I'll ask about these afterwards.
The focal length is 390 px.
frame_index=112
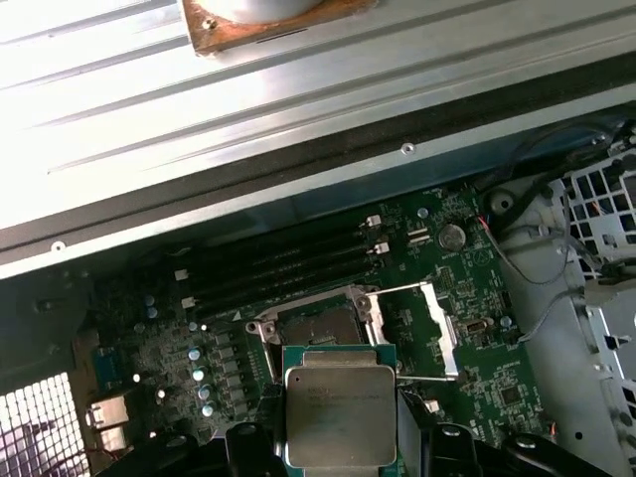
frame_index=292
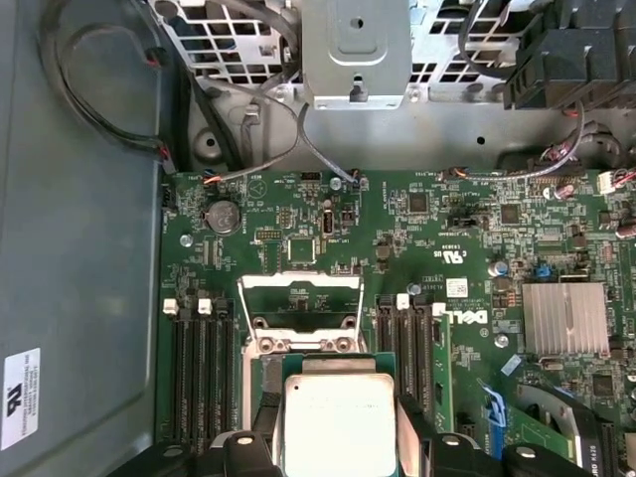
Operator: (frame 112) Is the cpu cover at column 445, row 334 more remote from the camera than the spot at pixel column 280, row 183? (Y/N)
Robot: Y
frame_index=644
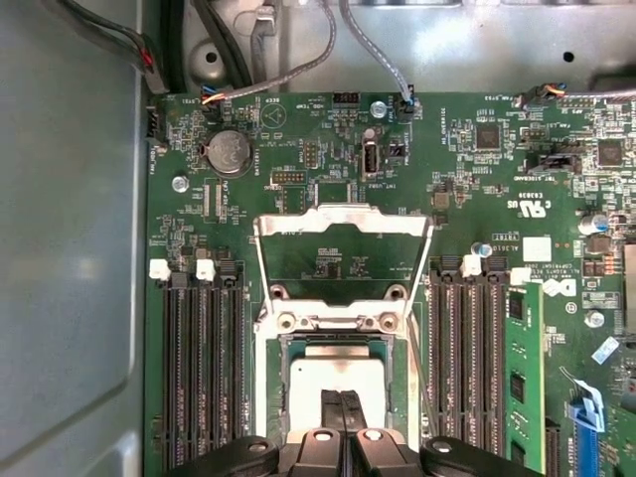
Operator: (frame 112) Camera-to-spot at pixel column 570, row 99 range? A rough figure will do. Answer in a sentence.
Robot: It's about 15 centimeters away.
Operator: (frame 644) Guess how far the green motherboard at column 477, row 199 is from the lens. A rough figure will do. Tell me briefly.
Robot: About 19 centimeters.
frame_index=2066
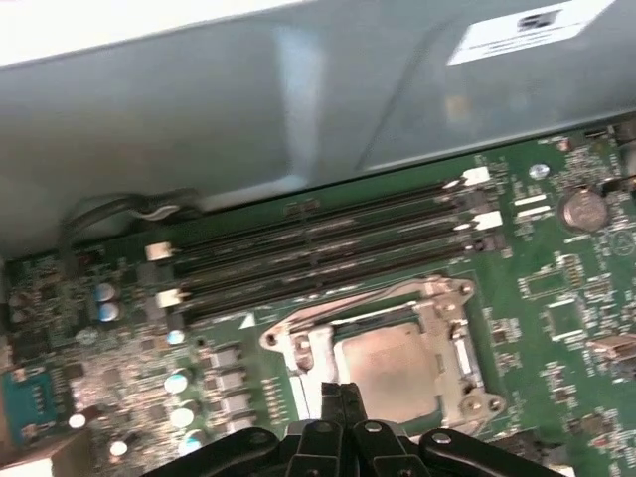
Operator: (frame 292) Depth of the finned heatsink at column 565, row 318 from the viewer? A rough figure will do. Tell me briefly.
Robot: Close to 23 centimeters.
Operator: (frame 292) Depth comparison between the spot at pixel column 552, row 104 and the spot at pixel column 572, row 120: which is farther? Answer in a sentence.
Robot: I'd go with the spot at pixel column 572, row 120.
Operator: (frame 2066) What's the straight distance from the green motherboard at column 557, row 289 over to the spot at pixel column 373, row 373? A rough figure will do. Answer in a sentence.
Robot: My estimate is 10 centimeters.
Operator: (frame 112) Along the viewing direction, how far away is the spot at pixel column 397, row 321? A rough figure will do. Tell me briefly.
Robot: Looks like 29 centimeters.
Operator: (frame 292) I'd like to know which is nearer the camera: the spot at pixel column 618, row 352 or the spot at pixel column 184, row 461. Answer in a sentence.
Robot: I'd say the spot at pixel column 184, row 461.
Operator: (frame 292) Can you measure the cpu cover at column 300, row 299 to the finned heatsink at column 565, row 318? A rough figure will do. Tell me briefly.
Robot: Straight line: 16 centimeters.
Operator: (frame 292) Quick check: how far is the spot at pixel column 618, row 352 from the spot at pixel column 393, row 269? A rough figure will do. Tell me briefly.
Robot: ~15 centimeters
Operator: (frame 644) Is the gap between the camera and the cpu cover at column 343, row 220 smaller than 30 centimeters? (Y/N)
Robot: Y
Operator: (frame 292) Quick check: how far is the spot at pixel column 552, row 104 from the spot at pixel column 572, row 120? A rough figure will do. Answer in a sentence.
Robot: They're about 8 centimeters apart.
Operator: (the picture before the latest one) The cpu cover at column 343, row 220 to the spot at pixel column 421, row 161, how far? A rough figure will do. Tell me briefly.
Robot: Around 8 centimeters, point to point.
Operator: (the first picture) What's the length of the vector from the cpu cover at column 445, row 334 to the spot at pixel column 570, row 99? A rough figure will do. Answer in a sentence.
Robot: They're about 19 centimeters apart.
